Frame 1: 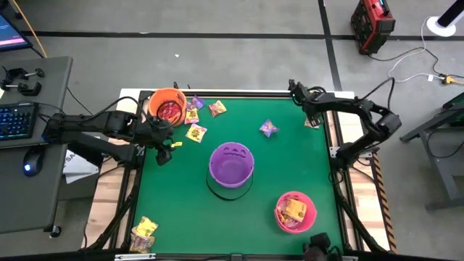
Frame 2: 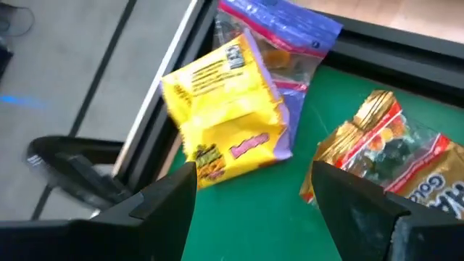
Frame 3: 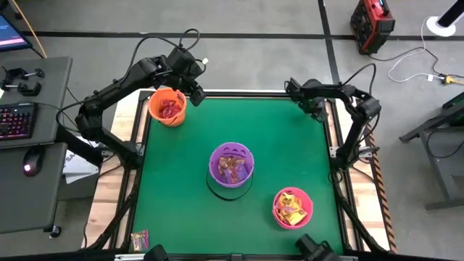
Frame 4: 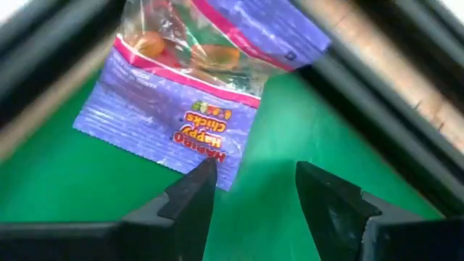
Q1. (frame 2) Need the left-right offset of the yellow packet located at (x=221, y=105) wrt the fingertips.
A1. 2 centimeters left.

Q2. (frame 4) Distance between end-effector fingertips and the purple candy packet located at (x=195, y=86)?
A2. 5 centimeters.

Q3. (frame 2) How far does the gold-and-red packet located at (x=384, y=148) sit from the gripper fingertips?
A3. 6 centimeters.

